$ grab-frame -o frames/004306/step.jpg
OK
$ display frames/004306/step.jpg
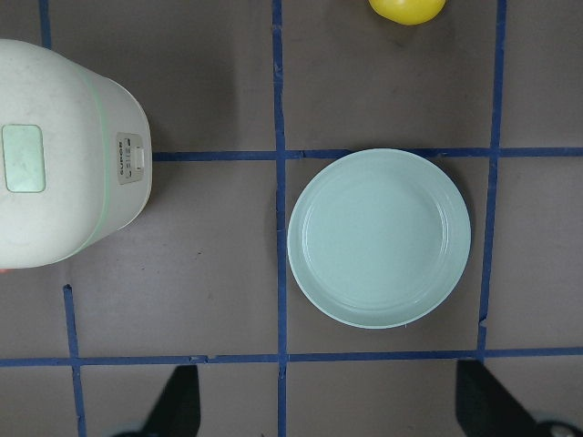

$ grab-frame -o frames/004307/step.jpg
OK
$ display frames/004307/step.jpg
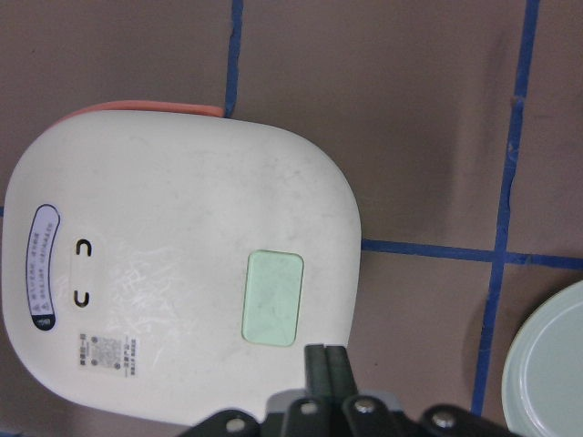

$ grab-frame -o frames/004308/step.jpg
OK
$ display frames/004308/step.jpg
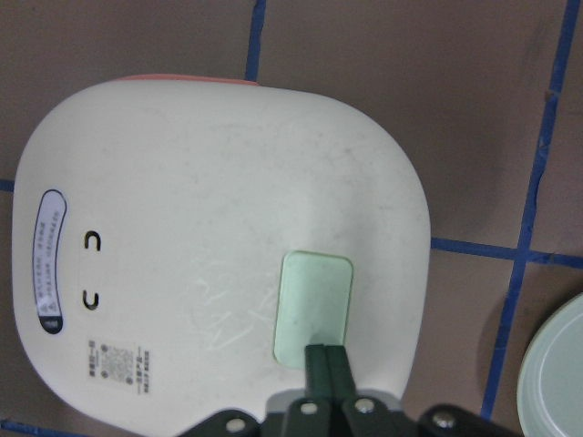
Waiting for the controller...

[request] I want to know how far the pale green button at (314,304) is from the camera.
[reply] approximately 176 mm
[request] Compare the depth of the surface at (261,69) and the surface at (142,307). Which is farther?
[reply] the surface at (261,69)
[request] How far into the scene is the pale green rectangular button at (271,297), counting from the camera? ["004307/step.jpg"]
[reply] approximately 196 mm
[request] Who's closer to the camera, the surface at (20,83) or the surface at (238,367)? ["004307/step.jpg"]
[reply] the surface at (238,367)
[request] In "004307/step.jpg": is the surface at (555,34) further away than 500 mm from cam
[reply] no
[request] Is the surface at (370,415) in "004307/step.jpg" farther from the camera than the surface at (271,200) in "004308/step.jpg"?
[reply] no
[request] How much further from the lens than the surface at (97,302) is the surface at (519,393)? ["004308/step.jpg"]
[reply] approximately 157 mm
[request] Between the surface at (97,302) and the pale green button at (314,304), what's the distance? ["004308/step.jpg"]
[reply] approximately 99 mm
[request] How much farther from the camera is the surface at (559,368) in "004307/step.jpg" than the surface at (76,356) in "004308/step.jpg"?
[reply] 165 mm
